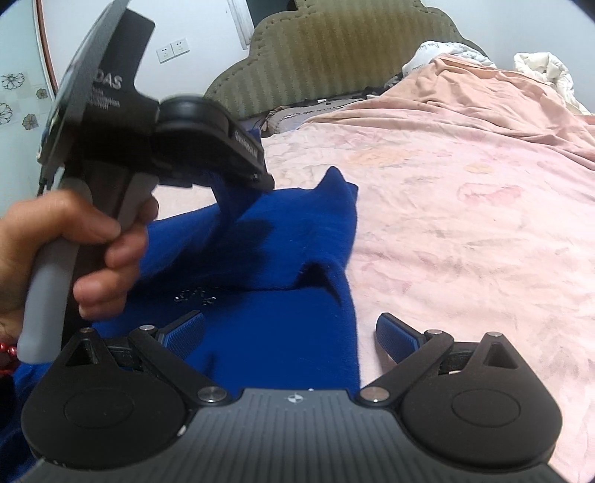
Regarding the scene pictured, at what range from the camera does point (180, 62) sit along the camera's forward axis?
1.132m

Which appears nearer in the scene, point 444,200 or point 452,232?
point 452,232

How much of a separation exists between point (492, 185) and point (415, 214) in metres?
0.110

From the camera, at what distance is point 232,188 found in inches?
7.54

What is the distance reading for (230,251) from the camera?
10.09 inches

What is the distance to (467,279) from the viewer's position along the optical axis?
0.540 ft

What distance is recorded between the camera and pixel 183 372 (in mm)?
64

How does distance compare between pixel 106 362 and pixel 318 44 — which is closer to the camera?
pixel 106 362

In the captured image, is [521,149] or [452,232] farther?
[521,149]

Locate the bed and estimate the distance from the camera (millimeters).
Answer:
[465, 223], 212 millimeters

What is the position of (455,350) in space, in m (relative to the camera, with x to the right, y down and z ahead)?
(0.056, 0.035, 0.080)

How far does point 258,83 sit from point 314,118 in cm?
81.1

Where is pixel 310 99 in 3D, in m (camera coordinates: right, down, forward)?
(0.088, -0.814, 1.342)

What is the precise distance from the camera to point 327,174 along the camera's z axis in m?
0.281

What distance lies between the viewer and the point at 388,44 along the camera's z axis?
120.9 cm

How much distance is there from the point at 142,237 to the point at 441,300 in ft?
0.601

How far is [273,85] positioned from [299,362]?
4.774 feet

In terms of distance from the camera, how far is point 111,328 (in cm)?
20.6
